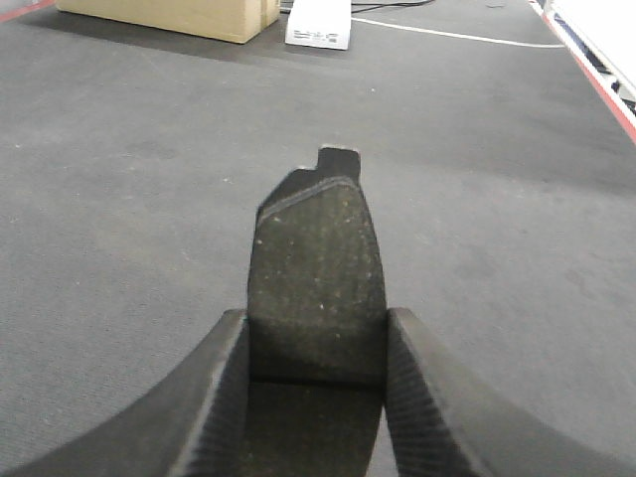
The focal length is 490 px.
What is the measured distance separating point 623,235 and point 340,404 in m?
0.619

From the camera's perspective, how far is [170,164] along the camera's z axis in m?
0.645

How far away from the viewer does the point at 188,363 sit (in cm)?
9.7

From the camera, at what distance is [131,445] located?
0.222ft

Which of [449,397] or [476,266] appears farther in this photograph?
[476,266]

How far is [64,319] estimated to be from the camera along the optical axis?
42.5 centimetres

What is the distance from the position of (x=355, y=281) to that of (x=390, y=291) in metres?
0.378

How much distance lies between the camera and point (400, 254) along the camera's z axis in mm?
538

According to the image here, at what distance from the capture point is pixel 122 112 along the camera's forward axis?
754 mm

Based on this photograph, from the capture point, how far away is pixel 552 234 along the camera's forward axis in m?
0.599

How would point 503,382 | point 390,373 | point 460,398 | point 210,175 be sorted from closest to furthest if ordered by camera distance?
1. point 460,398
2. point 390,373
3. point 503,382
4. point 210,175

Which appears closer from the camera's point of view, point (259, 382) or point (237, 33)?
point (259, 382)

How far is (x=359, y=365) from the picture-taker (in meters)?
0.119

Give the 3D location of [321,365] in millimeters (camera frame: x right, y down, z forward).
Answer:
(1, 34, 119)

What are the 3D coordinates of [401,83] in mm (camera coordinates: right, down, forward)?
(166, -273, 961)

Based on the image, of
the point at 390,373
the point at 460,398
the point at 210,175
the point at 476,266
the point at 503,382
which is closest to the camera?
the point at 460,398

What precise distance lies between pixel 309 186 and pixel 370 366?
4.7cm

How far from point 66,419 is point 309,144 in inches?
19.05

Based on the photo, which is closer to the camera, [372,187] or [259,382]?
[259,382]

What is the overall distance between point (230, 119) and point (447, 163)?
33.9cm

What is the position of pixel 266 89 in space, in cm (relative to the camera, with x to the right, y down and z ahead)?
(-8.9, -23.8, 87.6)

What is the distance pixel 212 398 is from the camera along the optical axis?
0.271 ft

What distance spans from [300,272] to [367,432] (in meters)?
0.042
